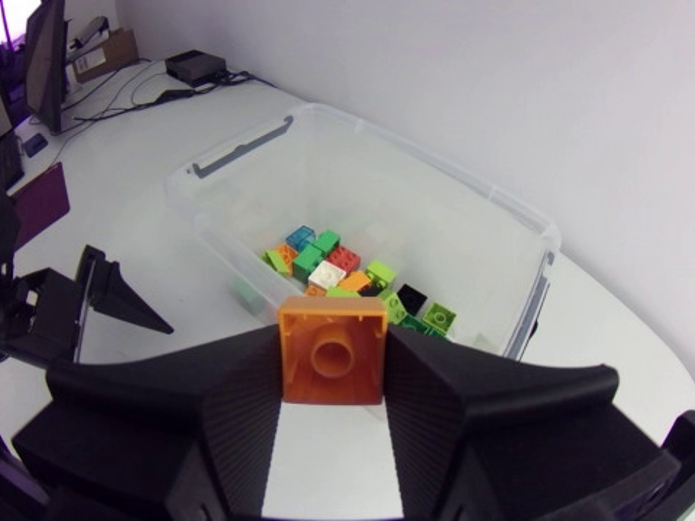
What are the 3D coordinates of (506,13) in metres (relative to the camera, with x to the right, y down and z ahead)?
(0.219, -0.329, 0.313)

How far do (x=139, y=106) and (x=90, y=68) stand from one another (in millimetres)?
1384

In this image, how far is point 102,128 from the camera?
62.8 cm

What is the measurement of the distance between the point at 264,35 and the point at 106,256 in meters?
0.647

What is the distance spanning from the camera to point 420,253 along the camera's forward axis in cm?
33.9

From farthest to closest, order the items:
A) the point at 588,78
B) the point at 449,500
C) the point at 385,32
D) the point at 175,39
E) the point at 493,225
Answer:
the point at 175,39 > the point at 385,32 > the point at 588,78 > the point at 493,225 > the point at 449,500

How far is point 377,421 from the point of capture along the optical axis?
0.297 m

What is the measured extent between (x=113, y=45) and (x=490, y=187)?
2.233 m

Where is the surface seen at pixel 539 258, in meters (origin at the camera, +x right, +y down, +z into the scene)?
(0.151, 0.000, 0.228)

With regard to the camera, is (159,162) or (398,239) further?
(159,162)

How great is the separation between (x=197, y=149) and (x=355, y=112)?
0.328 m

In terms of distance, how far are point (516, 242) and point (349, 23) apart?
0.507 meters

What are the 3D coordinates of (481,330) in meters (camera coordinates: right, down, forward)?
(0.142, 0.076, 0.325)

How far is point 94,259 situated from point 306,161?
0.245 metres

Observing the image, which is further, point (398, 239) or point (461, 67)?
point (461, 67)

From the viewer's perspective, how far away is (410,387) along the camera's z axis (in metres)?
0.070

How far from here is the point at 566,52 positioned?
0.952 ft

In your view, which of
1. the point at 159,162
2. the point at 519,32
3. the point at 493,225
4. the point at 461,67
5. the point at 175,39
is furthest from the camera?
the point at 175,39

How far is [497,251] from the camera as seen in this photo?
277 millimetres

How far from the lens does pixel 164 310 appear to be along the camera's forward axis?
0.351 meters

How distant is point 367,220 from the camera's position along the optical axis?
0.359 metres

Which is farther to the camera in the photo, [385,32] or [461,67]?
[385,32]

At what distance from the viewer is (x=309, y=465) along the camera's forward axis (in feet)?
0.870
